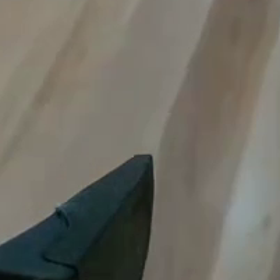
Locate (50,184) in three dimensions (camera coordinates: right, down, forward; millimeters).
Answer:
(-42, 21, 227)

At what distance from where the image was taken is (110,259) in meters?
0.072

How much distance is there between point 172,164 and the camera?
23.0cm

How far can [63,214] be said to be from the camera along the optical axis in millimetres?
77

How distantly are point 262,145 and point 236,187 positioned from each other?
0.092 feet

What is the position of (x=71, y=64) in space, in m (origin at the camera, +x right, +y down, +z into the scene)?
(-0.037, -0.043, 0.259)

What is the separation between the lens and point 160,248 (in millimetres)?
212

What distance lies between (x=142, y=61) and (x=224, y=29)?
56mm

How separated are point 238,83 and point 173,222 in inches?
3.49

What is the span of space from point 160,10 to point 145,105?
2.75 inches

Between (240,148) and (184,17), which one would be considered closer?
(240,148)

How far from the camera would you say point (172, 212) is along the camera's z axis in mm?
219

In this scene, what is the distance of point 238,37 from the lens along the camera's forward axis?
10.51 inches

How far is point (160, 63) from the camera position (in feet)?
0.849

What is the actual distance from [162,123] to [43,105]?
6.3 cm

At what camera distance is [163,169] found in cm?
23.0

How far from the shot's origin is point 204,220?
21.7 cm

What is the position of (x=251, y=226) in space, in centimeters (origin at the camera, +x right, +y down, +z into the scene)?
(5.4, 4.1, 21.5)

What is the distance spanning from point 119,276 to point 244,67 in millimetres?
201

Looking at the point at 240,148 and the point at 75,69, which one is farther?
the point at 75,69
